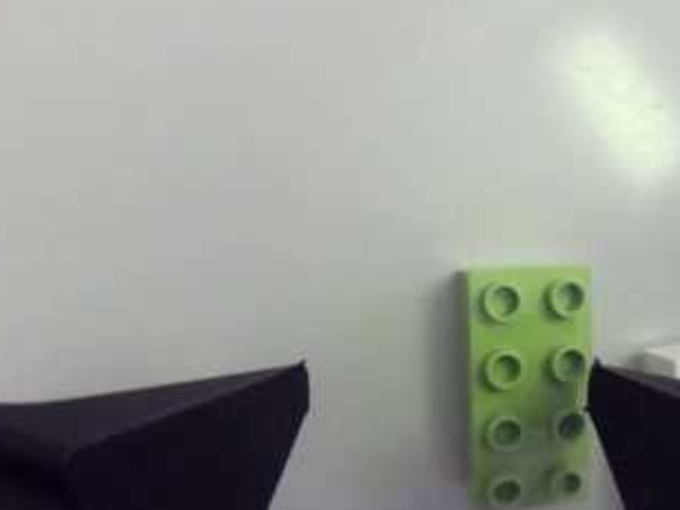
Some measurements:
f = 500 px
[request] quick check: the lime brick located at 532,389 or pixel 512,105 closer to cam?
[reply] The lime brick located at 532,389
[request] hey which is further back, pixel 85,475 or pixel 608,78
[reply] Pixel 608,78
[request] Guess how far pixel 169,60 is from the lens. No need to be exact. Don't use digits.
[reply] One hundred forty-six millimetres
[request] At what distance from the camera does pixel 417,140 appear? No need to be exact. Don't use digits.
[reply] One hundred thirty-six millimetres
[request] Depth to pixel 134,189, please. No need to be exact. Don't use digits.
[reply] One hundred forty-six millimetres
